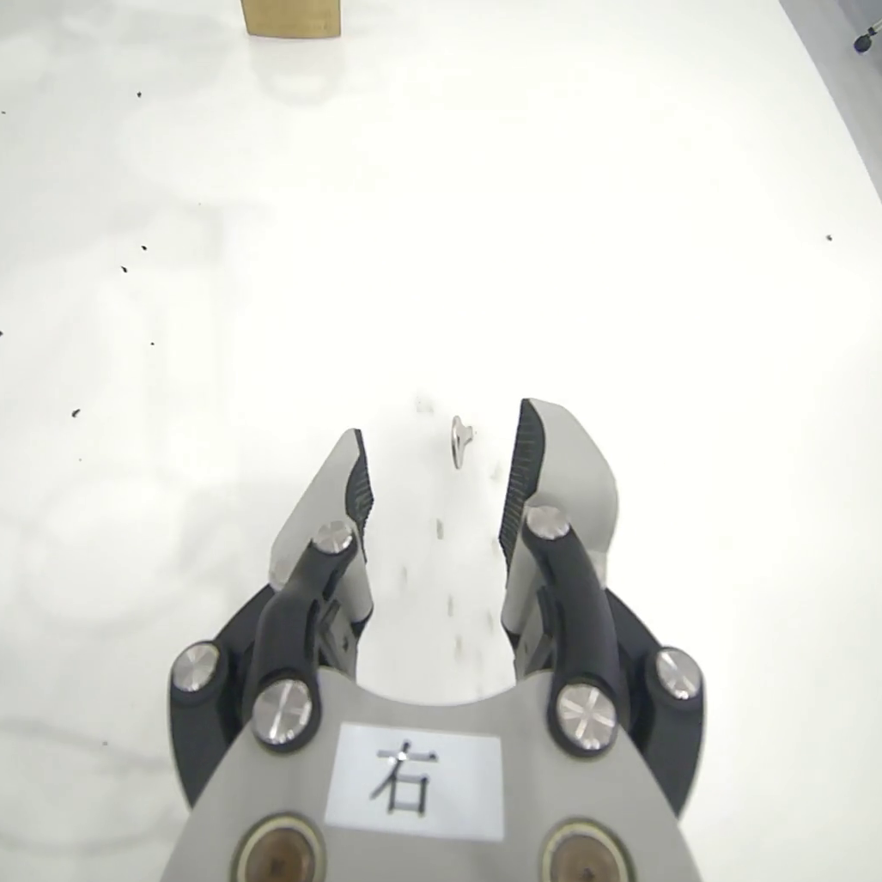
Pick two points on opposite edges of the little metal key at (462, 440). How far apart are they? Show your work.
Real span ≈ 2.0 cm
Edges: (462, 419), (462, 467)
Span in the image = 467 − 419 = 48 px
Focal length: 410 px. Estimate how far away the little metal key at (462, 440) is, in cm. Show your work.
Distance = focal length × real span / span in the image = 410 × 2.0 / 48 = 17.1 cm
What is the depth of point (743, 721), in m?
0.174
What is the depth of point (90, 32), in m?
0.173
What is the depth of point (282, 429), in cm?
16.3
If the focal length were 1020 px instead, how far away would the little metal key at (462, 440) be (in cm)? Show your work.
Distance = focal length × real span / span in the image = 1020 × 2.0 / 48 = 42.5 cm
